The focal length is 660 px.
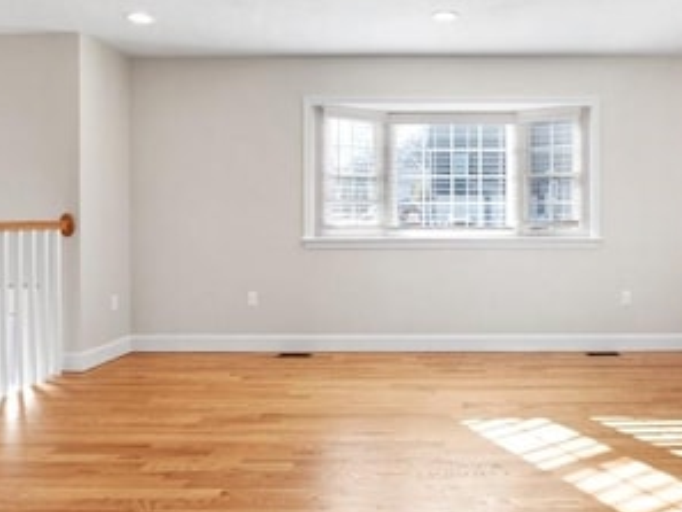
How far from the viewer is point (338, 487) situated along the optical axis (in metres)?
2.65

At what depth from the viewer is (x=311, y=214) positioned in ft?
17.9

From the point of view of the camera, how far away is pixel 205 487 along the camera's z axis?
2.74 metres

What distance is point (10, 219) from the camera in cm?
514

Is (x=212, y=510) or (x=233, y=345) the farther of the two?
(x=233, y=345)

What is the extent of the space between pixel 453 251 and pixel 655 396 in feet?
6.60

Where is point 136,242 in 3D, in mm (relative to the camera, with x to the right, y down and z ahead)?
(-1577, -129, 5661)

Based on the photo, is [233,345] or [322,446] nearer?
[322,446]

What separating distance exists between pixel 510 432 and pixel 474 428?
0.19 meters

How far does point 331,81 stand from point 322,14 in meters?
1.16

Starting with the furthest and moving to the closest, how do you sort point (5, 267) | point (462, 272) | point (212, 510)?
point (462, 272) > point (5, 267) > point (212, 510)

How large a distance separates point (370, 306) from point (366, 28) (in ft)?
7.12

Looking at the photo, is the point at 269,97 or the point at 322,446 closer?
the point at 322,446

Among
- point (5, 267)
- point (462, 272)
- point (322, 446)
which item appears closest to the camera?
point (322, 446)

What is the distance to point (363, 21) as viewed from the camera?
430 centimetres

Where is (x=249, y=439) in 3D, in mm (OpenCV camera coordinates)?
(-404, 860, 3328)

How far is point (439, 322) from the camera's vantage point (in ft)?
17.5

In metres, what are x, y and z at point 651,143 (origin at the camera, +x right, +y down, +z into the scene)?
(2.49, -0.90, 4.95)

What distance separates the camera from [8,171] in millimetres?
5114

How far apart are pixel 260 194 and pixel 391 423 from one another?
2.61 m

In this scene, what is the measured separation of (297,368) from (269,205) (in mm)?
1370

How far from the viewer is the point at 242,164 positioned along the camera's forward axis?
216 inches

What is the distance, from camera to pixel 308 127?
17.7 ft
